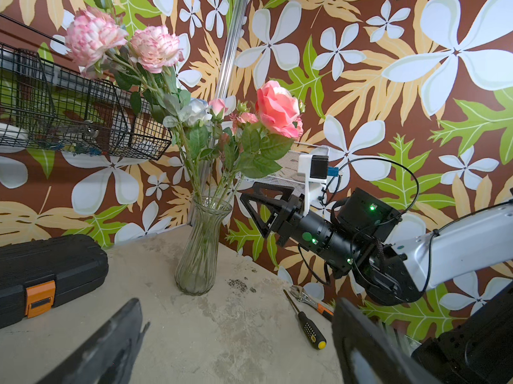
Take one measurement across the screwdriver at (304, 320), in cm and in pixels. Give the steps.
True span ≈ 18.2 cm
Edge pixels: (284, 289), (322, 348)
Span in pixels = √((322 − 284)² + (348 − 289)²) = 70 px
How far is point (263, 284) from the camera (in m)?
0.645
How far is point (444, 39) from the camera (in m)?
0.528
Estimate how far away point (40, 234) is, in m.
0.489
